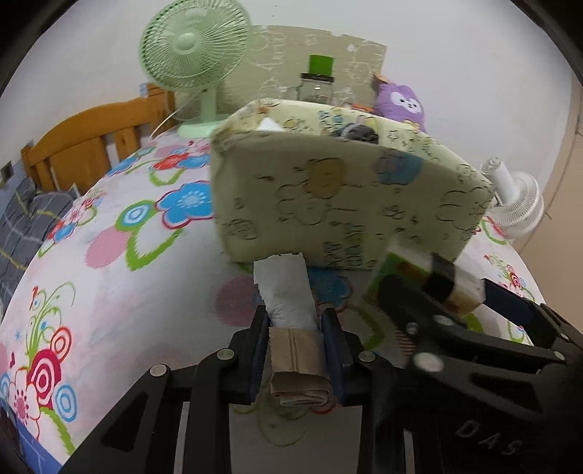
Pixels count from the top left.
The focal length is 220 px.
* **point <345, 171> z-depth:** 10.5 centimetres
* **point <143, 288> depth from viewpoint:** 13.9 centimetres
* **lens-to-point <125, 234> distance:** 17.6 centimetres
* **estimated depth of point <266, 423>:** 9.2 centimetres
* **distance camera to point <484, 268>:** 19.1 centimetres
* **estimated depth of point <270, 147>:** 9.5 centimetres
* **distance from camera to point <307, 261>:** 15.7 centimetres
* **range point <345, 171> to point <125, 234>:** 20.6 centimetres
